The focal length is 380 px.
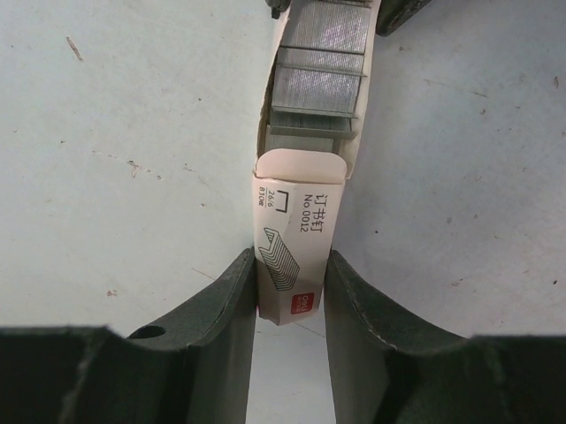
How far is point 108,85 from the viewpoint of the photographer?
0.395 ft

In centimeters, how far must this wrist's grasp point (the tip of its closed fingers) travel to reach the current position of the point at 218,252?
2.8

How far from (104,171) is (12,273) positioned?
0.061 m

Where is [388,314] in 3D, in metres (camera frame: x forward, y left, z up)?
(0.082, -0.023, -0.022)

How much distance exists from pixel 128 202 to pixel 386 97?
0.321 feet

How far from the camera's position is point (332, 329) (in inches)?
4.34

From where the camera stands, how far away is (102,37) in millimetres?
114

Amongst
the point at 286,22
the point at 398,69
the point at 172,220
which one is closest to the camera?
the point at 286,22

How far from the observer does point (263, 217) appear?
12.2 cm

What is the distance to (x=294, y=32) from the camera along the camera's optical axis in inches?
4.09

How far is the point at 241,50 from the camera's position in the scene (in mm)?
117

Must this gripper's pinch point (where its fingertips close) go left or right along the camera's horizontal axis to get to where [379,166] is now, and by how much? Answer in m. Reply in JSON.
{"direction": "right", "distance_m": 0.032}

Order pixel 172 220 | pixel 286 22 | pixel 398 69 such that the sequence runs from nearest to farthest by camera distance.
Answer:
1. pixel 286 22
2. pixel 398 69
3. pixel 172 220

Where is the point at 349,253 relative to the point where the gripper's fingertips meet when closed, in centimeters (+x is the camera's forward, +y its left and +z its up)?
(0.5, -2.4, 0.0)

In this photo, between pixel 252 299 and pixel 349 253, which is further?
pixel 349 253

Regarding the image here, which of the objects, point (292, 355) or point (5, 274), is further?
point (292, 355)

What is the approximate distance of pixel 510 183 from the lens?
0.143 metres

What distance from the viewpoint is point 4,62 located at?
11.6 cm

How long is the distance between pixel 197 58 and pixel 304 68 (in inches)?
1.36

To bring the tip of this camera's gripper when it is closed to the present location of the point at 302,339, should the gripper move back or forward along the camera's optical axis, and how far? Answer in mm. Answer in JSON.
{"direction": "forward", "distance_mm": 27}

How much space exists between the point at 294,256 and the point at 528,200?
97 mm

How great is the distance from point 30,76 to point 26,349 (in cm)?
11.5

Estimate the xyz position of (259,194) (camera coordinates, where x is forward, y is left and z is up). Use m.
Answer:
(0.120, 0.007, 0.005)

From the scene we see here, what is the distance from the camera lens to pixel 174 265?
15.4 cm

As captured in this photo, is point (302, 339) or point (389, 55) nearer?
point (389, 55)

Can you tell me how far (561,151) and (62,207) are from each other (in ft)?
0.606

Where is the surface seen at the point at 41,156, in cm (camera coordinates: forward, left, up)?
(13.0, 8.2, 1.9)
